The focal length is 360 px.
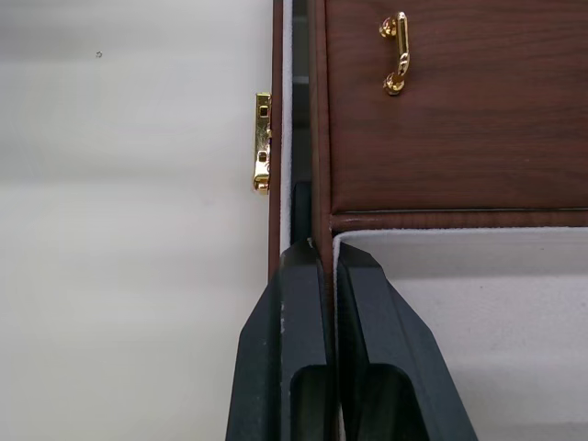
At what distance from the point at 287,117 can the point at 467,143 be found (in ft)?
0.176

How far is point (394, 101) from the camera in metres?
0.096

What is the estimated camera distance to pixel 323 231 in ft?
0.278

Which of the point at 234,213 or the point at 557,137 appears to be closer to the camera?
the point at 557,137

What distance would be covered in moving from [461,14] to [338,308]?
90 millimetres

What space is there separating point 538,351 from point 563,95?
0.072 meters

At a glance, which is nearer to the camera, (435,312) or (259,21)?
(435,312)

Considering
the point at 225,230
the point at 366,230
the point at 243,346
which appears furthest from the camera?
the point at 225,230

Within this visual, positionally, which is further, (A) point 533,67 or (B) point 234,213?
(B) point 234,213

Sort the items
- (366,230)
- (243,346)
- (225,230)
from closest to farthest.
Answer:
1. (243,346)
2. (366,230)
3. (225,230)

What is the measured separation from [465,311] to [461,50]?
74mm

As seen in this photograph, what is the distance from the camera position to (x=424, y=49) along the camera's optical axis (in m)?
0.099

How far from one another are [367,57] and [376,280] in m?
0.063

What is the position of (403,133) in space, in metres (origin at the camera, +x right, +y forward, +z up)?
(0.029, 0.093, 0.022)

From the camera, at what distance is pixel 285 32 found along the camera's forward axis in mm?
123

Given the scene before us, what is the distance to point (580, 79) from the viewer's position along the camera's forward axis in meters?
0.099

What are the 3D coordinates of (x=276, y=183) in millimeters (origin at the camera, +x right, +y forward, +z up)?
(-5, 116, 11)

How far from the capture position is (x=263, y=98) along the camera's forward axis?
0.134 metres

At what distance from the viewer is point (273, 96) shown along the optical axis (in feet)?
0.411

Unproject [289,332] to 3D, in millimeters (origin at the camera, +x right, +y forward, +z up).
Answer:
(-1, 62, -20)

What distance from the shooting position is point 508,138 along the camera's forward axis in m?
0.094

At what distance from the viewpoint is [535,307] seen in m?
0.103

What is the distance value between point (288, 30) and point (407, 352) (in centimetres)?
11.0
